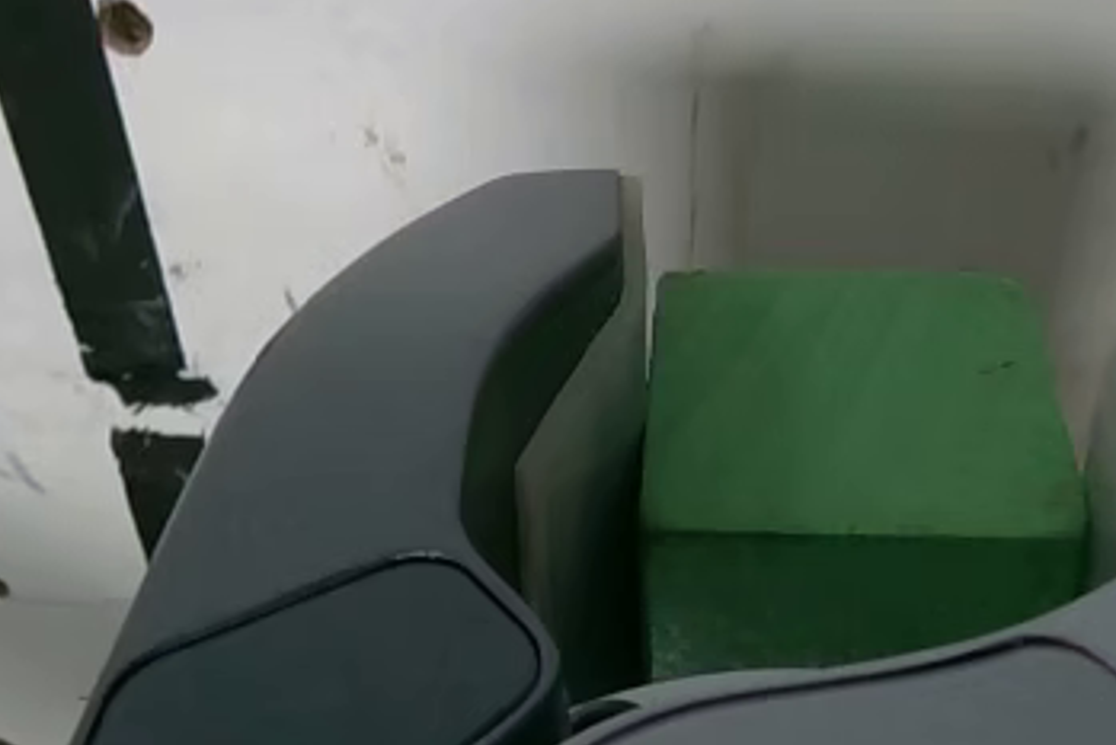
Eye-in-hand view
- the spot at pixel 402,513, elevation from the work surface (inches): 4.7
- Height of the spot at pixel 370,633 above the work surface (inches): 5.1
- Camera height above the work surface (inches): 6.8
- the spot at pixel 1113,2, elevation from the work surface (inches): 0.0
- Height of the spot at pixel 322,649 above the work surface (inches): 5.1
